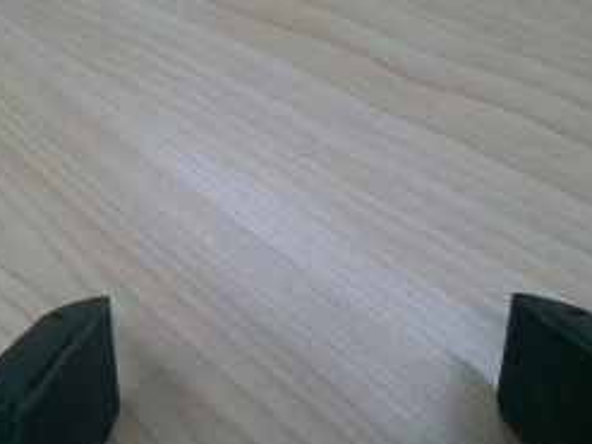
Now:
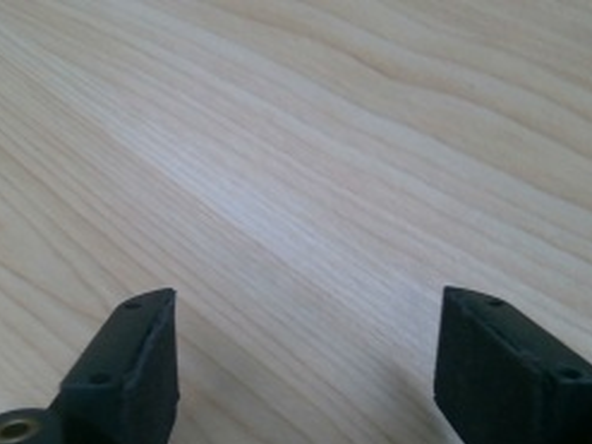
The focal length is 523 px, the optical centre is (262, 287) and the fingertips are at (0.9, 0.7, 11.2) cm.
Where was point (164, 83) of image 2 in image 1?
[178, 84]
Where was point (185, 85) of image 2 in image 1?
[200, 86]
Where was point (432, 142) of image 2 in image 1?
[460, 147]
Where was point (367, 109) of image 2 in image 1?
[390, 112]
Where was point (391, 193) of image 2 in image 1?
[416, 198]
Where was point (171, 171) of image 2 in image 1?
[182, 172]
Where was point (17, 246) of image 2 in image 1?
[16, 245]
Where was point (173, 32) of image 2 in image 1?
[189, 35]
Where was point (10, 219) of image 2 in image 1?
[10, 218]
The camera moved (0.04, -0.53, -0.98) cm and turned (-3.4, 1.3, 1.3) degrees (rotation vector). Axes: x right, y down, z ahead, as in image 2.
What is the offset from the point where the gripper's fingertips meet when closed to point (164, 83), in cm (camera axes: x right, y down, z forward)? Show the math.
Match in image 1: (178, 84)
Lens distortion: small
Corrected for the turn = (178, 84) rotated by (3.4, -1.3, -1.3) degrees = (158, 49)
Shift in y = 49 - 83 = -34 px
Pixels from centre = 49 - 287 = -238 px
Depth = (focal length · move down - pixels from centre · move ahead) / shift = (523 · (-0.53) - (-238) · (-0.98)) / (-34) = (-277.19 - 233.24) / (-34) = -510.43 / (-34) = 15.0 cm
Right of the camera = (x - centre x) · depth / focal length = (164 - 262) · 15.0 / 523 = -2.8 cm
Down from the camera = (y - centre y) · depth / focal length = (83 - 287) · 15.0 / 523 = -5.9 cm
Offset = (right, down, depth) - fingertips = (-2.8, -5.9, 15.0) - (0.9, 0.7, 11.2) = (-3.7, -6.6, 3.8) cm
Between the fingers? no
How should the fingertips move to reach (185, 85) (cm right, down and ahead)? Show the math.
Match in image 1: (200, 86)
Lens distortion: small
Corrected for the turn = (200, 86) rotated by (3.4, -1.3, -1.3) degrees = (181, 50)
Shift in y = 50 - 85 = -35 px
Pixels from centre = 50 - 287 = -237 px
Depth = (focal length · move down - pixels from centre · move ahead) / shift = (523 · (-0.53) - (-237) · (-0.98)) / (-35) = (-277.19 - 232.26) / (-35) = -509.45 / (-35) = 14.6 cm
Right of the camera = (x - centre x) · depth / focal length = (185 - 262) · 14.6 / 523 = -2.1 cm
Down from the camera = (y - centre y) · depth / focal length = (85 - 287) · 14.6 / 523 = -5.6 cm
Offset = (right, down, depth) - fingertips = (-2.1, -5.6, 14.6) - (0.9, 0.7, 11.2) = (-3.0, -6.3, 3.4) cm
Between the fingers? no
